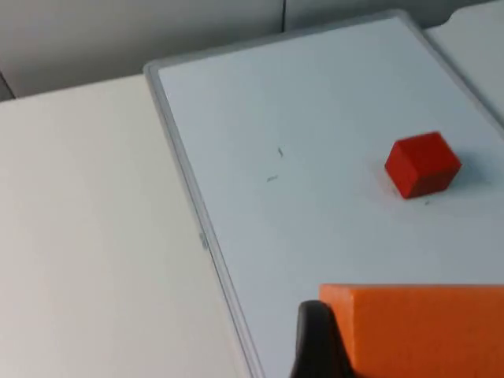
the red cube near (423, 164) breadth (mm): 76
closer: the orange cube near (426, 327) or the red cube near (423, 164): orange cube
